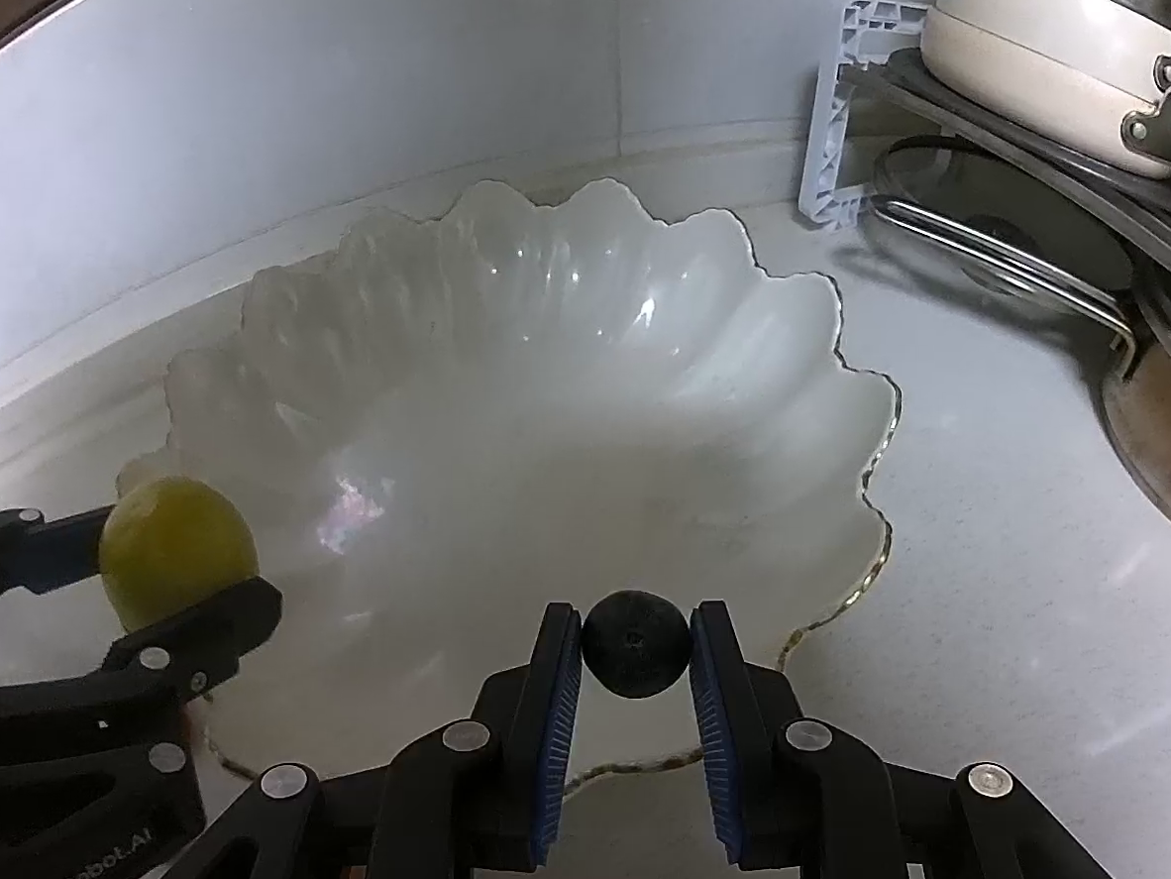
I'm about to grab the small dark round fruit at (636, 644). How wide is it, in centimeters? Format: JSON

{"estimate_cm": 2.1}

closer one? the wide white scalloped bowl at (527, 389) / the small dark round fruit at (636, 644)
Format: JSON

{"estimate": "small dark round fruit"}

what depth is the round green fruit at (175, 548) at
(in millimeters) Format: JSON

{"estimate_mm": 114}

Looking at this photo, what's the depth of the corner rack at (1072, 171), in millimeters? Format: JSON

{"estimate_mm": 207}

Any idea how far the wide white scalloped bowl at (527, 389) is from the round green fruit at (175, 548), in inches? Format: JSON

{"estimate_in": 7.2}

